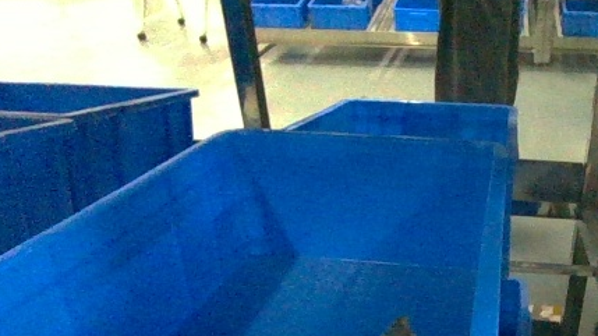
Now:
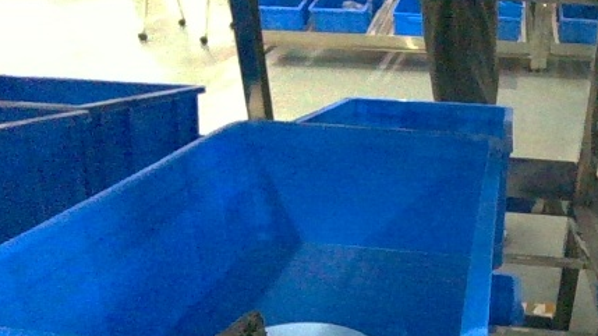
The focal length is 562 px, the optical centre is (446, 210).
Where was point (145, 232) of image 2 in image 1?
[125, 255]
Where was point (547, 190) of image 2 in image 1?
[553, 192]
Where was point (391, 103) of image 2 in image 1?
[390, 105]
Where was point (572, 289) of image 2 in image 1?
[580, 294]
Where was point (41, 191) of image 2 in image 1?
[23, 206]
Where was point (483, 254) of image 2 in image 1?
[490, 280]
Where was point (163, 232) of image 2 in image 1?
[145, 253]
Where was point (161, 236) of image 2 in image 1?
[142, 258]
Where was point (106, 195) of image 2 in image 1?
[78, 219]
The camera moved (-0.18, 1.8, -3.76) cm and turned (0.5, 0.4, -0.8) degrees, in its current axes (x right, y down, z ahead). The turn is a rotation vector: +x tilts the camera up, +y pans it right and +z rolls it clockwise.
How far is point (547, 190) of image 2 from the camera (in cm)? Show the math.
Match in image 1: (553, 192)
Lens distortion: small
With the camera's turn undone = (553, 192) rotated by (-0.5, -0.4, 0.8) degrees = (549, 198)
Shift in y = 198 - 190 = 8 px, too small to triangulate
Depth by eye ≈ 103.0 cm
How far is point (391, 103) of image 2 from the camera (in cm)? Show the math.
Match in image 1: (390, 105)
Lens distortion: small
With the camera's turn undone = (390, 105) rotated by (-0.5, -0.4, 0.8) degrees = (388, 109)
Shift in y = 109 - 103 = 6 px, too small to triangulate
Depth by eye ≈ 109.6 cm
